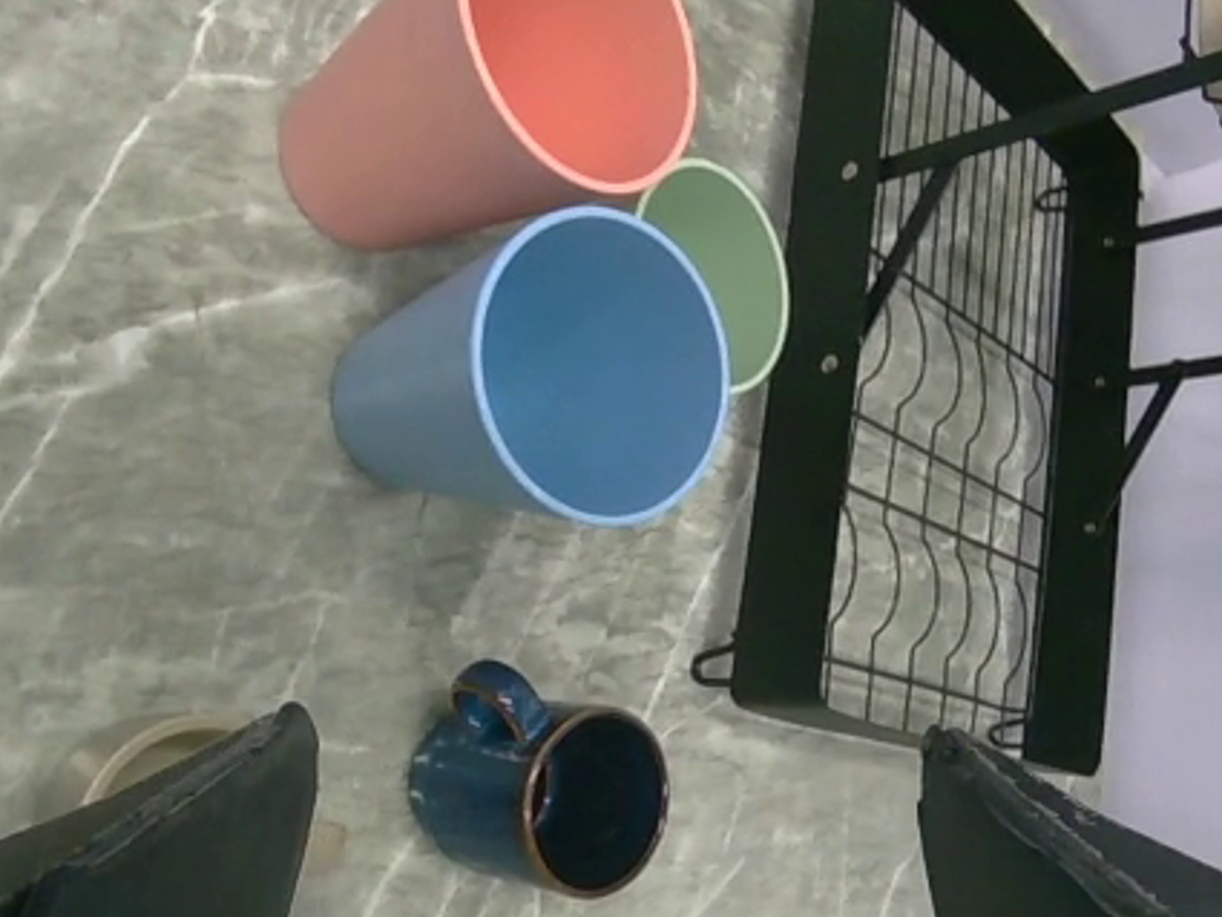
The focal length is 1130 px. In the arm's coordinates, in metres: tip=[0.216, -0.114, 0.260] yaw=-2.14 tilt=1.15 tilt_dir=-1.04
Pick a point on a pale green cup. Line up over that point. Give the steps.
Pale green cup: at (705, 208)
Going straight down, the gripper lands at: (23, 707)
Error right in the picture ≈ 0.182 m
Error up in the picture ≈ 0.177 m
Picture right, in the arm's axes = (cos(yaw), sin(yaw)) = (cos(-2.14), sin(-2.14)) = (-0.539, -0.842)
Picture up, in the arm's axes = (-sin(yaw), cos(yaw)) = (0.842, -0.539)
Move = error right * picture right + error up * picture up = 0.182 * (-0.539, -0.842) + 0.177 * (0.842, -0.539) = (0.051, -0.249) m
Target = tip + move = (0.216, -0.114) + (0.051, -0.249) = (0.267, -0.363) m
Length of the move = sqrt(0.051^2 + (-0.249)^2) = 0.254 m
Lined up already (within 0.02 m)? 0.254 >= 0.02, so no
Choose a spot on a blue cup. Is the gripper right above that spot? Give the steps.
Blue cup: at (553, 380)
Going straight down, the gripper lands at: (23, 707)
Error right in the picture ≈ 0.128 m
Error up in the picture ≈ 0.107 m
Picture right, in the arm's axes = (cos(yaw), sin(yaw)) = (cos(-2.14), sin(-2.14)) = (-0.539, -0.842)
Picture up, in the arm's axes = (-sin(yaw), cos(yaw)) = (0.842, -0.539)
Move = error right * picture right + error up * picture up = 0.128 * (-0.539, -0.842) + 0.107 * (0.842, -0.539) = (0.021, -0.165) m
Target = tip + move = (0.216, -0.114) + (0.021, -0.165) = (0.237, -0.279) m
Length of the move = sqrt(0.021^2 + (-0.165)^2) = 0.166 m
Lined up (within 0.02 m)? 0.166 >= 0.02, so no
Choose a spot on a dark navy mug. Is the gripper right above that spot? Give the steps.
Dark navy mug: at (585, 812)
Going straight down, the gripper lands at: (23, 707)
Error right in the picture ≈ 0.174 m
Error up in the picture ≈ -0.037 m
Picture right, in the arm's axes = (cos(yaw), sin(yaw)) = (cos(-2.14), sin(-2.14)) = (-0.539, -0.842)
Picture up, in the arm's axes = (-sin(yaw), cos(yaw)) = (0.842, -0.539)
Move = error right * picture right + error up * picture up = 0.174 * (-0.539, -0.842) + (-0.037) * (0.842, -0.539) = (-0.125, -0.127) m
Target = tip + move = (0.216, -0.114) + (-0.125, -0.127) = (0.091, -0.241) m
Length of the move = sqrt((-0.125)^2 + (-0.127)^2) = 0.178 m
Lined up (within 0.02 m)? 0.178 >= 0.02, so no
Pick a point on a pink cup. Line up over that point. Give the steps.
Pink cup: at (564, 99)
Going straight down, the gripper lands at: (23, 707)
Error right in the picture ≈ 0.120 m
Error up in the picture ≈ 0.194 m
Picture right, in the arm's axes = (cos(yaw), sin(yaw)) = (cos(-2.14), sin(-2.14)) = (-0.539, -0.842)
Picture up, in the arm's axes = (-sin(yaw), cos(yaw)) = (0.842, -0.539)
Move = error right * picture right + error up * picture up = 0.120 * (-0.539, -0.842) + 0.194 * (0.842, -0.539) = (0.099, -0.206) m
Target = tip + move = (0.216, -0.114) + (0.099, -0.206) = (0.315, -0.320) m
Length of the move = sqrt(0.099^2 + (-0.206)^2) = 0.229 m
Lined up already (within 0.02 m)? 0.229 >= 0.02, so no
